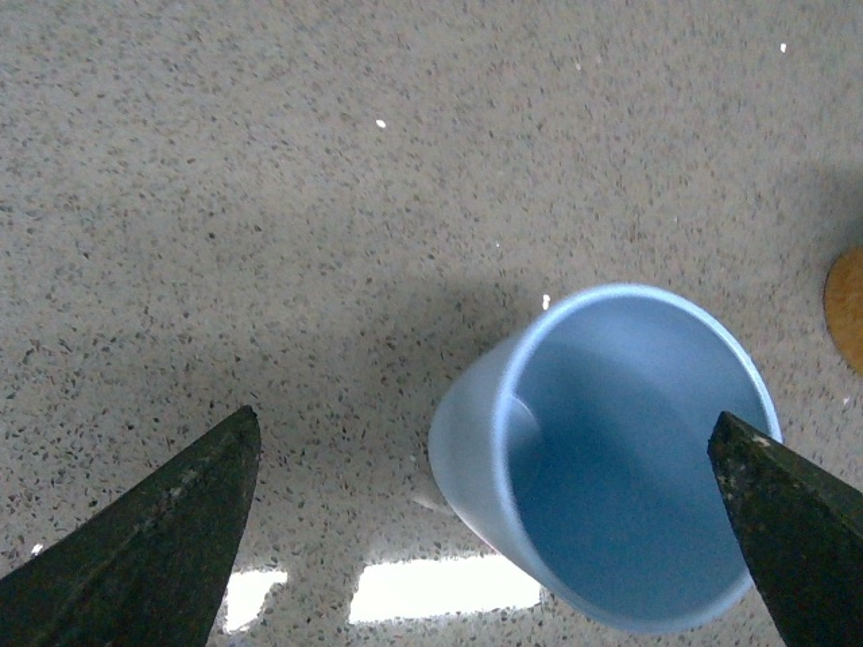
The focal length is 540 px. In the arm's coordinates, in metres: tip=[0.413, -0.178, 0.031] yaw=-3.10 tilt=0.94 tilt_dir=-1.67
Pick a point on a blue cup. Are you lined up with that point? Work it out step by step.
Blue cup: pixel (568, 441)
Spot straight below the gripper: (467, 441)
Offset right in the image: about 0.064 m
Offset up in the image: about 0.020 m
Image right, in the arm's axes = (cos(yaw), sin(yaw)) = (cos(-3.10), sin(-3.10)) = (-0.999, -0.042)
Image up, in the arm's axes = (-sin(yaw), cos(yaw)) = (0.042, -0.999)
Move = offset right * image right + offset up * image up = 0.064 * (-0.999, -0.042) + 0.020 * (0.042, -0.999) = (-0.063, -0.023) m
Target = tip + move = (0.413, -0.178) + (-0.063, -0.023) = (0.350, -0.201) m
Distance to move = sqrt((-0.063)^2 + (-0.023)^2) = 0.067 m
Lined up (within 0.02 m)? 0.067 >= 0.02, so no
